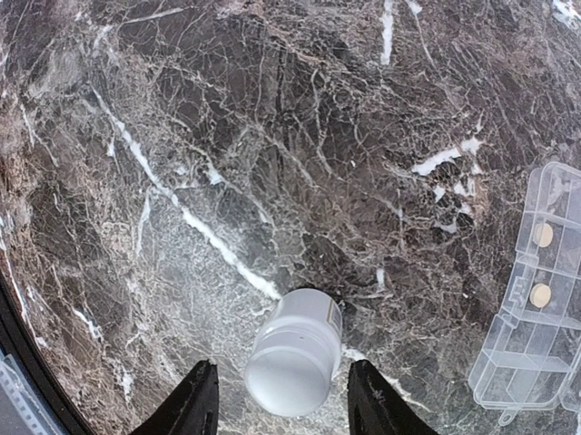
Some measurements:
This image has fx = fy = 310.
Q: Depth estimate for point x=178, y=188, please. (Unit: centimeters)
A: 15.6 cm
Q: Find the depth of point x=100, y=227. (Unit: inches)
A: 6.6 in
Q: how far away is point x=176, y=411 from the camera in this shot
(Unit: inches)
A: 2.5 in
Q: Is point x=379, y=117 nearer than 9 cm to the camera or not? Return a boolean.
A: false
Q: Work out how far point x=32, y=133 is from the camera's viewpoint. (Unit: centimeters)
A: 17.8 cm
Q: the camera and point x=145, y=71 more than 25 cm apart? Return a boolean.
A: false
